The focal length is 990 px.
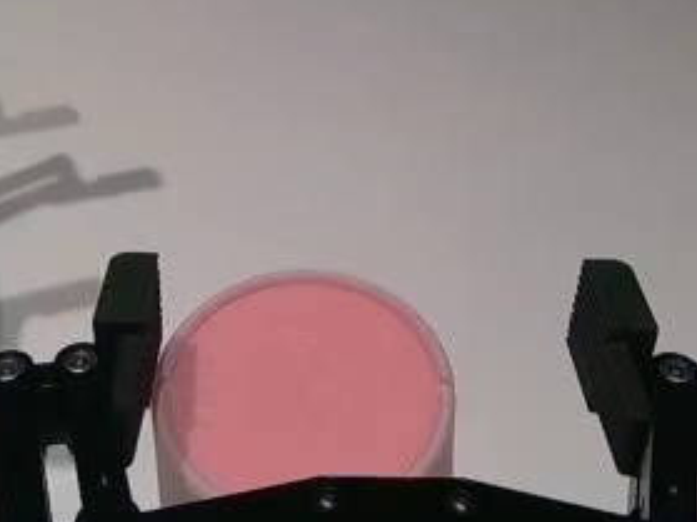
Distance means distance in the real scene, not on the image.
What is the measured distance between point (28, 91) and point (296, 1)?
113 mm

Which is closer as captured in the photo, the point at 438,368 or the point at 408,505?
the point at 408,505

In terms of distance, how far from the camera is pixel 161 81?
0.356 metres

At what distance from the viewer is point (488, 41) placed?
0.378 metres

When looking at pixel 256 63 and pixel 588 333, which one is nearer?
pixel 588 333

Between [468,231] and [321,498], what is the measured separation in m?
0.199

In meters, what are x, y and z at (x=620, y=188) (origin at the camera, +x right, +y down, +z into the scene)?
(0.089, -0.024, 0.327)

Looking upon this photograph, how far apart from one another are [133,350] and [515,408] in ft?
0.466

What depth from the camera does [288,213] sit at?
1.034 ft

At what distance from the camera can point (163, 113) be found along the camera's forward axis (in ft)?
1.131

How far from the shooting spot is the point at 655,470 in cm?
14.1

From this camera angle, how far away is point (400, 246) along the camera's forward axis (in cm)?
30.8

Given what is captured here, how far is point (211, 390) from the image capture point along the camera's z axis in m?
0.171

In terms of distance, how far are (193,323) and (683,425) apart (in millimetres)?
84

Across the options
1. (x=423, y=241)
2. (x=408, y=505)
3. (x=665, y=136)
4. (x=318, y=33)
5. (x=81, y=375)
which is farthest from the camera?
(x=318, y=33)

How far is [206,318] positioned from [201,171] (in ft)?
0.503

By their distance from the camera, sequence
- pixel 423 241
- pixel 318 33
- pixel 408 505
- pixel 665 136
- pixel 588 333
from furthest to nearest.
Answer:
pixel 318 33, pixel 665 136, pixel 423 241, pixel 588 333, pixel 408 505

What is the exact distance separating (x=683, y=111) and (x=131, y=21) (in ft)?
0.694

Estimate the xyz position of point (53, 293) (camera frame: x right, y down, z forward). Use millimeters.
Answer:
(-87, 10, 291)

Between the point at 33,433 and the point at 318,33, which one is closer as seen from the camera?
the point at 33,433

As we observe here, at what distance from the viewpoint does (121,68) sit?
1.182 ft

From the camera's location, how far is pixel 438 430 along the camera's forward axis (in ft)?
0.547

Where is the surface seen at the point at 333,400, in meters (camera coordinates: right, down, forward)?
(-0.003, 0.023, 0.170)
